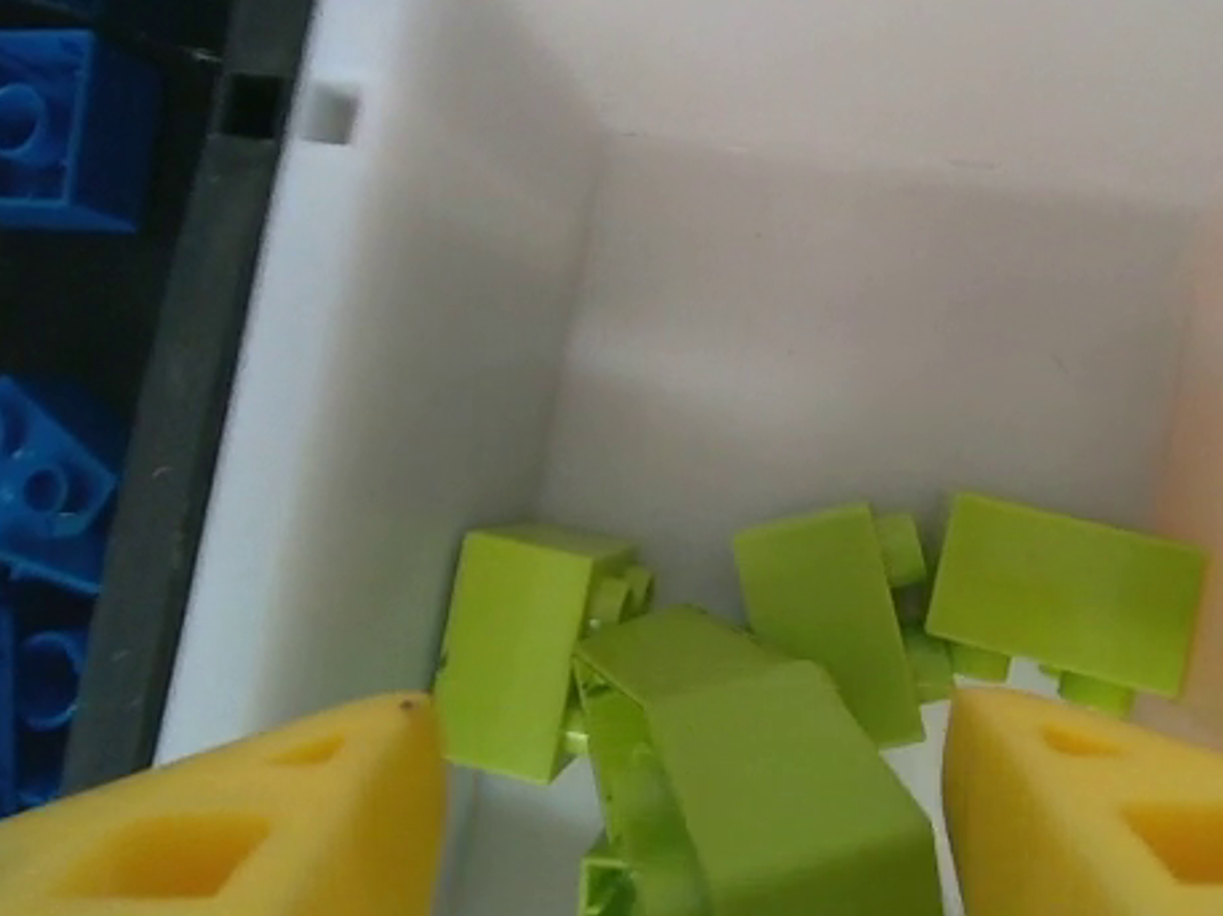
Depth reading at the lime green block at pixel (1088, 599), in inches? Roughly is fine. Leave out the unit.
5
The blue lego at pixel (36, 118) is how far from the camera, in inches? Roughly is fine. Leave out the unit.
7
